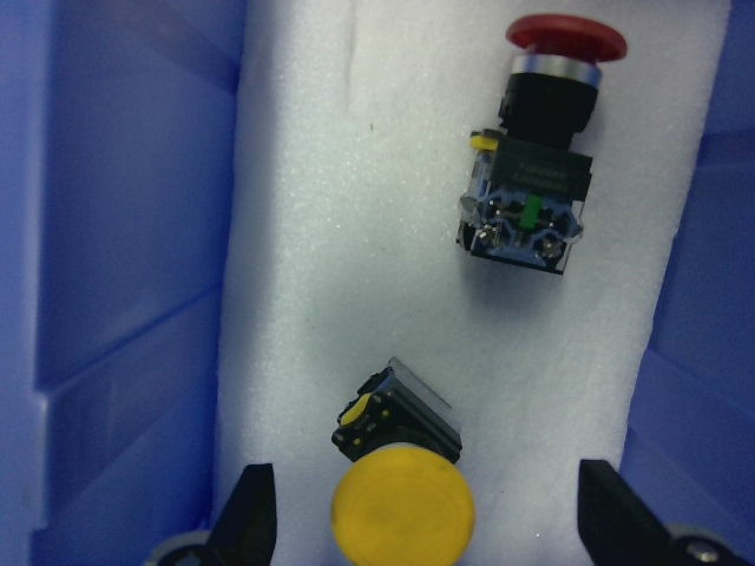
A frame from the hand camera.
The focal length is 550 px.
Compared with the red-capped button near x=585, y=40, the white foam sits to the left in the photo.
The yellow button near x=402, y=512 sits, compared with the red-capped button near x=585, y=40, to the left in the photo.
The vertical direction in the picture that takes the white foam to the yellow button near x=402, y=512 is down.
